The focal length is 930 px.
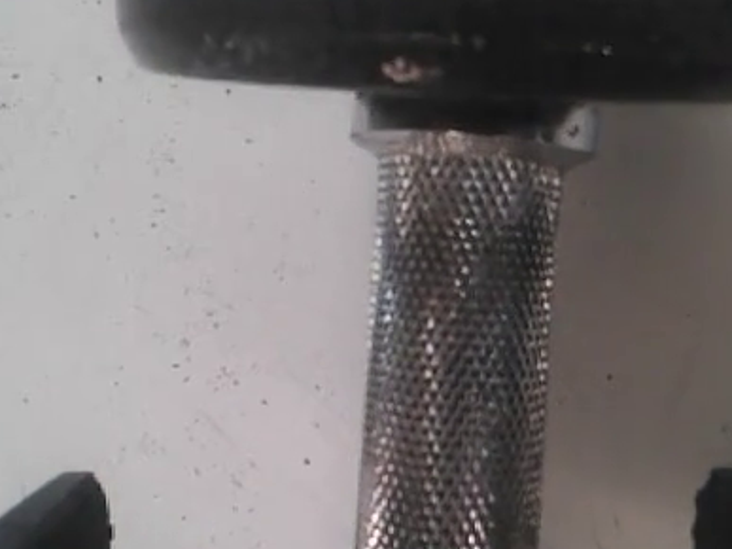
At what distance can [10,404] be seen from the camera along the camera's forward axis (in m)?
0.179

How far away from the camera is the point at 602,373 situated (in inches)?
5.94

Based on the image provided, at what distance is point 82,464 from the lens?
172 mm

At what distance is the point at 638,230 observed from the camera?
0.149 meters

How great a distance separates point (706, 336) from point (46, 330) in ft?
0.386

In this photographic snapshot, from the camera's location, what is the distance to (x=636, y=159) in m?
0.150

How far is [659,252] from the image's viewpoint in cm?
14.8

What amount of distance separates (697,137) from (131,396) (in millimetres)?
107

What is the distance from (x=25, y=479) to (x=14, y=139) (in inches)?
2.52

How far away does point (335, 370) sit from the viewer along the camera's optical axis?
15.6 centimetres

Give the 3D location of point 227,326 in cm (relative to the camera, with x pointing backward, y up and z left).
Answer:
(-16.4, -0.9, 2.4)

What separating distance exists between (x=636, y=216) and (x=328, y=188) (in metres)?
0.051

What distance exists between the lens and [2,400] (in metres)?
0.180

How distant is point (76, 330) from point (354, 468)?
0.194 ft

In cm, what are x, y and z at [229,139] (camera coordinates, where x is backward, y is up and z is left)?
(-16.4, 2.4, 2.4)

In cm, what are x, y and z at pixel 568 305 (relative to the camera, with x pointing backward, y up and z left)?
(-15.4, -0.5, -3.4)

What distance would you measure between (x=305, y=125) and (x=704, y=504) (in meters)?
0.088

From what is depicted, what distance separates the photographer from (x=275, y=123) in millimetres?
162
